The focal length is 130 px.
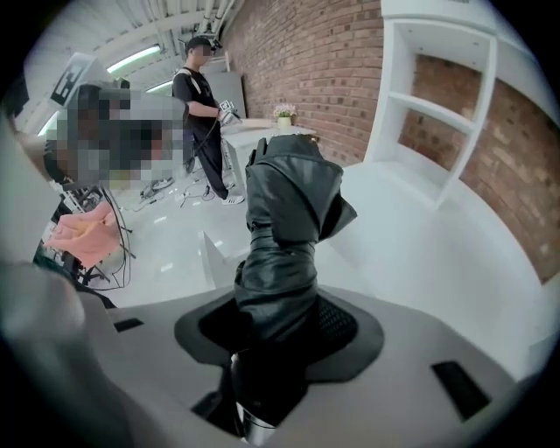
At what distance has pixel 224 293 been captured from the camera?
0.084m

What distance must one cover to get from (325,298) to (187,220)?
156.3 centimetres

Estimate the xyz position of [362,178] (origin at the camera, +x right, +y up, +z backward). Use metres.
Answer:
(0.236, 0.123, -0.341)

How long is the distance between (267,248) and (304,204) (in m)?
0.040

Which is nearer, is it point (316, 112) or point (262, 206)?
point (262, 206)

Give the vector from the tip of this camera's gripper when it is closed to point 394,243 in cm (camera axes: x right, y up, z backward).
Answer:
(21.3, 0.9, -9.0)

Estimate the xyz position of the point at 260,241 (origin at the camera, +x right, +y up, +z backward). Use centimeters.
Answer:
(-1.5, -1.5, -9.1)

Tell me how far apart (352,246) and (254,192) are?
0.614ft

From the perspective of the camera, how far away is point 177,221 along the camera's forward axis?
1232 mm

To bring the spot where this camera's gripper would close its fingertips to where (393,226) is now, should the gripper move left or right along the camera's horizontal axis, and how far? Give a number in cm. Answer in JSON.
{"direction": "right", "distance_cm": 23.5}

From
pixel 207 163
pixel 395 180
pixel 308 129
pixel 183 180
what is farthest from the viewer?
pixel 183 180

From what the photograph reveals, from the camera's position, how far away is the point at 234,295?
0.270 ft

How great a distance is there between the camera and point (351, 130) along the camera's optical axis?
0.636 metres

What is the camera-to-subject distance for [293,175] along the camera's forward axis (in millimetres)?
88

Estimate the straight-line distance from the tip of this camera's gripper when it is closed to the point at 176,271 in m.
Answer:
1.213

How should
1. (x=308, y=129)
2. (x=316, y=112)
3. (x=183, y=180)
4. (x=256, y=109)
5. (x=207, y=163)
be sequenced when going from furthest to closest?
(x=183, y=180) → (x=256, y=109) → (x=207, y=163) → (x=308, y=129) → (x=316, y=112)

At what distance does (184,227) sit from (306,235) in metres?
1.511

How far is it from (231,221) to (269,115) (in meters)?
1.246

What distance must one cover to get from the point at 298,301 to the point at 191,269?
3.777 feet

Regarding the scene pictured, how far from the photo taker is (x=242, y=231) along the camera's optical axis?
1142 millimetres

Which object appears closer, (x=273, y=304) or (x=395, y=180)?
(x=273, y=304)

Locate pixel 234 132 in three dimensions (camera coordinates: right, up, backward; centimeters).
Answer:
(-40.6, 75.2, -97.2)

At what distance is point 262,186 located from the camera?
90 mm

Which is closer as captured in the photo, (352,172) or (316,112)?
(352,172)

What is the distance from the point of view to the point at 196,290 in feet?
2.589

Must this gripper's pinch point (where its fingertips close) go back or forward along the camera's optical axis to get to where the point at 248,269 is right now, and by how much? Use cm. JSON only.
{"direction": "back", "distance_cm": 2.2}

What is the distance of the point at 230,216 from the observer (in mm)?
1270
